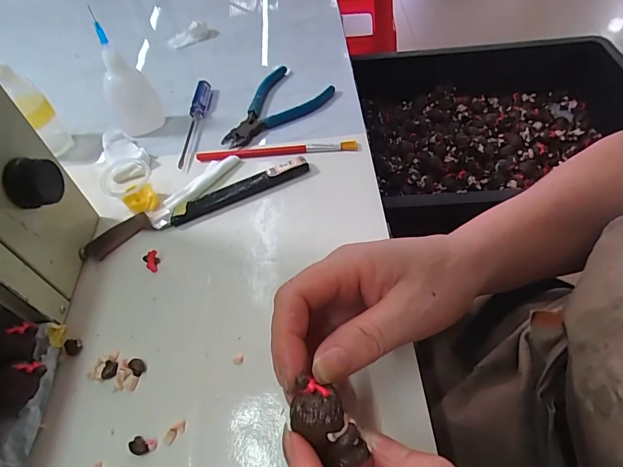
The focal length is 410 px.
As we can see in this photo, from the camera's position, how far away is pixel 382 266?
210mm

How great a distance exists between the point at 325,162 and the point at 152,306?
0.183m

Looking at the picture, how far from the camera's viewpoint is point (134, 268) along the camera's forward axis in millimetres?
308

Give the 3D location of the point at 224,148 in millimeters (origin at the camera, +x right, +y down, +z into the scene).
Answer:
(-81, -79, 378)

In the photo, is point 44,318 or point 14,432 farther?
point 44,318

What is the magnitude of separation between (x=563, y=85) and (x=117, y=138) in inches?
33.20

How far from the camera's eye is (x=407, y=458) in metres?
0.167

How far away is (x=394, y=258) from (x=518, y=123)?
0.638 meters

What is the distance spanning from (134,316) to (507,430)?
0.274 meters

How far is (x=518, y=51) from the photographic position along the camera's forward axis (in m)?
0.785

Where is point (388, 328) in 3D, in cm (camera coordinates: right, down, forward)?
(3.7, 4.5, 19.4)

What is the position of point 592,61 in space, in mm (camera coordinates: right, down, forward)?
(543, -332, 788)

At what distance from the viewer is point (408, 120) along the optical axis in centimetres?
76.8

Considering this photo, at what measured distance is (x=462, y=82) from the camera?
84.0 centimetres

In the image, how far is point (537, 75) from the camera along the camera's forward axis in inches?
32.56

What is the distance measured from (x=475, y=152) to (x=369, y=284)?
53.9 centimetres

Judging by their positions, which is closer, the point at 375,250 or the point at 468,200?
the point at 375,250

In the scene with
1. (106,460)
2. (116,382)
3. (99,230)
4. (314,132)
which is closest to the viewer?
(106,460)

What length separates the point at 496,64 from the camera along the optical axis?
0.803 metres

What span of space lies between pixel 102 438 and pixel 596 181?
357 millimetres

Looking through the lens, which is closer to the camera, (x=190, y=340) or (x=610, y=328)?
(x=610, y=328)

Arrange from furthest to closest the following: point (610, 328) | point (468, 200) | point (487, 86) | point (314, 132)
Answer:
point (487, 86) > point (468, 200) > point (314, 132) > point (610, 328)

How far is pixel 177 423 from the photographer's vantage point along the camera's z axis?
0.771 ft
